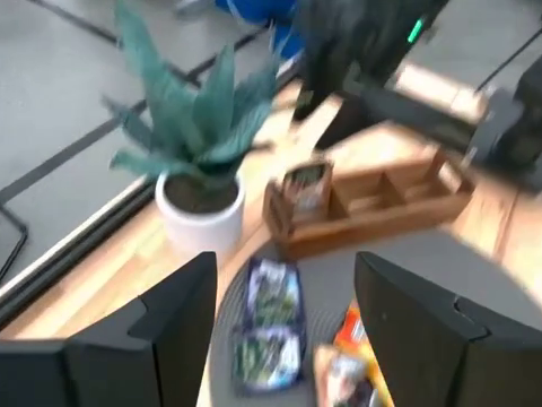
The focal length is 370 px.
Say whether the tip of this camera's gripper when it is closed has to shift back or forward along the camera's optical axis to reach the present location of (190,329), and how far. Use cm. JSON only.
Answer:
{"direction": "back", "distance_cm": 3.3}

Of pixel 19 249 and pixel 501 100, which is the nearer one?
pixel 501 100

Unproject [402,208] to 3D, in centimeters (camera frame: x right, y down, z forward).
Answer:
(15.5, 0.6, 43.8)

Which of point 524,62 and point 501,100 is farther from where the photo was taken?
point 524,62

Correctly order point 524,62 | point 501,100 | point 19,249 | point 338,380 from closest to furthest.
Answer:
point 338,380
point 501,100
point 19,249
point 524,62

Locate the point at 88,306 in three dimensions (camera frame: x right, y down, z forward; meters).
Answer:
(-0.189, 0.107, 0.368)

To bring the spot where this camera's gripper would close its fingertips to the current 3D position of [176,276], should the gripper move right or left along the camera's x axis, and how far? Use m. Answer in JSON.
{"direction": "left", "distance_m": 0.027}

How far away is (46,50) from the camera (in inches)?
80.48

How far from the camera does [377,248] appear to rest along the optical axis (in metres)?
0.45

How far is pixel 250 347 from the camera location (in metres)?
0.36

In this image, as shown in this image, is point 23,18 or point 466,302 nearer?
point 466,302

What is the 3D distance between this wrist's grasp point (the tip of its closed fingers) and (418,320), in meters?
0.04

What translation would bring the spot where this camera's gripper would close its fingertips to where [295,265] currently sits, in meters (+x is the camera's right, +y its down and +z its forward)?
(0.022, 0.050, 0.307)

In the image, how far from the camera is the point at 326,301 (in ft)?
1.31

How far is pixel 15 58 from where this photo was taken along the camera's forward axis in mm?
1968

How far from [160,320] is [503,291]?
18.56 inches

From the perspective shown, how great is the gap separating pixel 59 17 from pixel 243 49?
121.2 centimetres

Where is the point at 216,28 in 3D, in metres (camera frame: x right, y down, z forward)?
(-0.364, -1.152, 2.401)

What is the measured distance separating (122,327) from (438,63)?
2.76m

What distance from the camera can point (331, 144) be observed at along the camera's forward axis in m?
0.36

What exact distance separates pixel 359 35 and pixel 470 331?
0.871ft

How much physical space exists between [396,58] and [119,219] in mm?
338

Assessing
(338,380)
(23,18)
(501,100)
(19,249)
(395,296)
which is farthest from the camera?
(23,18)

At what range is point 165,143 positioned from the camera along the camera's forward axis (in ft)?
1.07

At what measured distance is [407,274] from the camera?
0.09m

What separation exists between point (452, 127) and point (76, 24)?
2.46 metres

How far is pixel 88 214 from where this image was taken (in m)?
1.39
